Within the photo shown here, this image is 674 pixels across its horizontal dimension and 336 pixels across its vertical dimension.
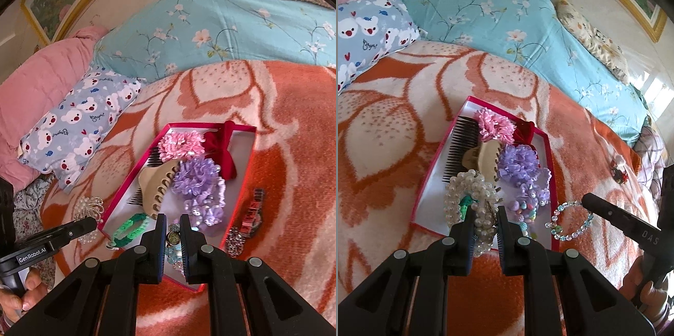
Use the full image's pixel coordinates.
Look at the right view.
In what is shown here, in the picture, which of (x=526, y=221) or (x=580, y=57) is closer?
(x=526, y=221)

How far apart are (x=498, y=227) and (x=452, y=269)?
0.041 metres

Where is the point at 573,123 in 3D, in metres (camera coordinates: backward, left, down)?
(-0.532, -0.252, -0.161)

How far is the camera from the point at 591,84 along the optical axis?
1.801ft

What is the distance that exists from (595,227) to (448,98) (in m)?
0.433

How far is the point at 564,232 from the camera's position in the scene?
270 millimetres

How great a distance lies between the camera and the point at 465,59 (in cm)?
41.0

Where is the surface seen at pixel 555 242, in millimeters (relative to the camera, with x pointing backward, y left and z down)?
(-224, -81, 116)

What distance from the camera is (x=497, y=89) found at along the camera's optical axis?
423 millimetres

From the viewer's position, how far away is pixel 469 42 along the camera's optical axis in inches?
16.30

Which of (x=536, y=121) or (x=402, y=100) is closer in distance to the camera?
(x=402, y=100)

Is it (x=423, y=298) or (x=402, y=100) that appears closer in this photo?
(x=423, y=298)

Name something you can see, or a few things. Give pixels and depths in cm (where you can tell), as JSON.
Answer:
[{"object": "pearl band", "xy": [467, 199]}, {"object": "box", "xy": [438, 168], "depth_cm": 20.9}, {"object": "bead bracelet", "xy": [570, 220]}]

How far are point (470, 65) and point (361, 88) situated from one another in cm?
32.4

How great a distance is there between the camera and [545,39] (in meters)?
0.409

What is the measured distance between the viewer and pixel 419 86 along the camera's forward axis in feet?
0.983

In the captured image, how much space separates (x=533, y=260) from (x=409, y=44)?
2.056 ft

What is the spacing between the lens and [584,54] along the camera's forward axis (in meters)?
0.454
